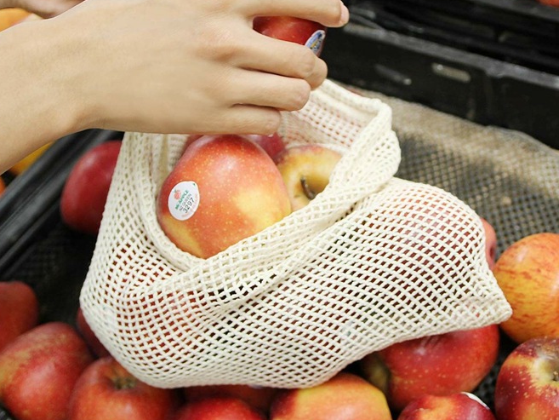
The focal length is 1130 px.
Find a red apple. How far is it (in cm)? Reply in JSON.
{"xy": [432, 365], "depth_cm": 66.4}
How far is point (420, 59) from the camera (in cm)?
88.6
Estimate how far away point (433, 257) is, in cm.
63.0
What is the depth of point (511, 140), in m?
0.895
